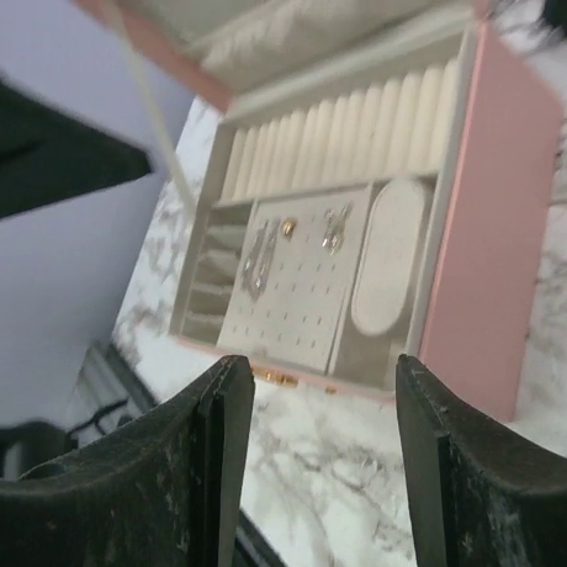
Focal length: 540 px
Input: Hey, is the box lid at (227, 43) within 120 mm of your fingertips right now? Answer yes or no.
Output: no
